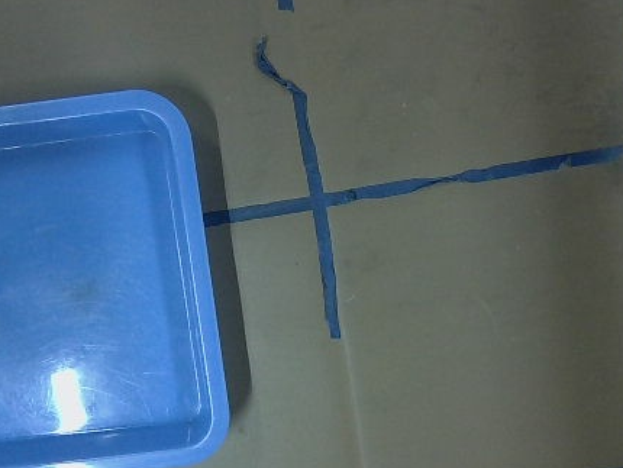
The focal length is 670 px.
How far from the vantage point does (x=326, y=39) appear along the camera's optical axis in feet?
1.559

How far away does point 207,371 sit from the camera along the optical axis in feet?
1.524

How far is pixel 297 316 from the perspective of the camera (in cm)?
49.3

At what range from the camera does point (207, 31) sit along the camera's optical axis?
475 mm

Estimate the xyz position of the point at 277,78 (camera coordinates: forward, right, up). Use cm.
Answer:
(47.7, -2.4, 10.9)

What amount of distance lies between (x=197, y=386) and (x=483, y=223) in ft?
0.793

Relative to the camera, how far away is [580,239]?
0.487 meters

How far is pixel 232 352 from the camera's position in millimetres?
495

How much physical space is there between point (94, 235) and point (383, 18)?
25.8 centimetres

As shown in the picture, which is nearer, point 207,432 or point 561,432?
point 207,432

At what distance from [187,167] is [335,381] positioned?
191mm

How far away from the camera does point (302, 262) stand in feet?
1.605

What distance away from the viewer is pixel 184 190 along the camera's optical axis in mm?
452

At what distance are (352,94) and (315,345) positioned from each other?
18.4 cm

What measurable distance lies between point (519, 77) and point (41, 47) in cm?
33.8

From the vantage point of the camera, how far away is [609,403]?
1.635 feet

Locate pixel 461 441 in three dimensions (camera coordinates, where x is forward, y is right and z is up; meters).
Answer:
(0.501, 0.113, -0.156)

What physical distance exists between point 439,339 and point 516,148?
149 millimetres

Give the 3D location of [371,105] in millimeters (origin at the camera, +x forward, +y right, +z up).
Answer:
(479, 43, 91)
